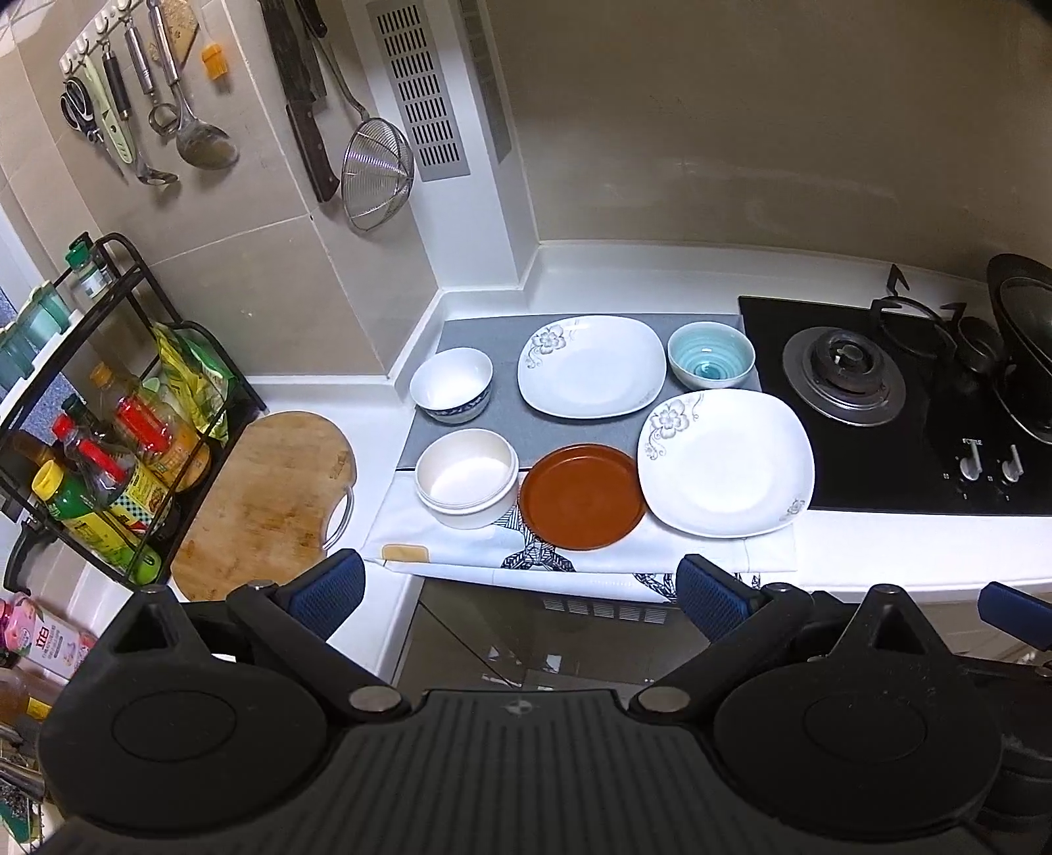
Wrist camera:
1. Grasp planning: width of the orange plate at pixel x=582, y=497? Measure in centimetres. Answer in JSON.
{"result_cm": 13.3}
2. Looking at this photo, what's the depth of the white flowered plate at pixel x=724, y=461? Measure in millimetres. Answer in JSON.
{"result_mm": 535}
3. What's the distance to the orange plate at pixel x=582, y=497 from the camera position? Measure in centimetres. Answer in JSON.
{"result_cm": 53.8}
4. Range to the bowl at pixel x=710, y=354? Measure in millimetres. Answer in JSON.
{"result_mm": 644}
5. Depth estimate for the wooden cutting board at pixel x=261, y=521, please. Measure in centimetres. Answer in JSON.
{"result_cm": 59.5}
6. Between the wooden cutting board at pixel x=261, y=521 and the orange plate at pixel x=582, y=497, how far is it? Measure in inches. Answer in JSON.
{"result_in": 16.4}
